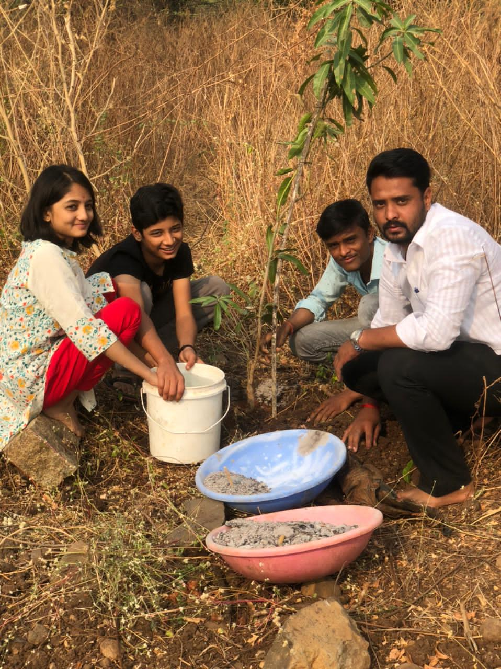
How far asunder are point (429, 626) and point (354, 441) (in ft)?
3.38

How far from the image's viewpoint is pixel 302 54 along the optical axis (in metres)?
4.19

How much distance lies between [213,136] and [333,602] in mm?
4202

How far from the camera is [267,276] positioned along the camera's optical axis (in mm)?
2986

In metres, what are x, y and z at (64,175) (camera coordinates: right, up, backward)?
(-0.75, 0.64, -2.78)

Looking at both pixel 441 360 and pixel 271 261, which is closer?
pixel 441 360

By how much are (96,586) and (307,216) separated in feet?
8.37

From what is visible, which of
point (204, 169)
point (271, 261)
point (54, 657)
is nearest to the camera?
point (54, 657)

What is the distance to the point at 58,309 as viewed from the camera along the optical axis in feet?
8.85

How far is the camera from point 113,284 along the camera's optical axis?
321cm

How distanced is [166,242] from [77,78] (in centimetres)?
233

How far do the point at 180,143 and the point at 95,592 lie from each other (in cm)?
435

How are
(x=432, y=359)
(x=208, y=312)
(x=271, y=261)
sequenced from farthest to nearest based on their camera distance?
1. (x=208, y=312)
2. (x=271, y=261)
3. (x=432, y=359)

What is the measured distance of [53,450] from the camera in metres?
2.74

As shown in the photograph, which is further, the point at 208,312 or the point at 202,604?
the point at 208,312

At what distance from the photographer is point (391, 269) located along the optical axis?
2.75m

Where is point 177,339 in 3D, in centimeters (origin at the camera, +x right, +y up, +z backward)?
(-41, -3, -385)

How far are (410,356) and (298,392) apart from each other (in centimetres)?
116

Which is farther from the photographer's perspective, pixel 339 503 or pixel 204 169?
pixel 204 169

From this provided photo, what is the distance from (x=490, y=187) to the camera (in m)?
3.84

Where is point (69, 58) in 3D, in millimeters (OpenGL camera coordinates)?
(-1358, 2068, -5172)

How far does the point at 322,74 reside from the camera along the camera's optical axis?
2588 mm

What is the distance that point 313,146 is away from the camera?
4.10 meters
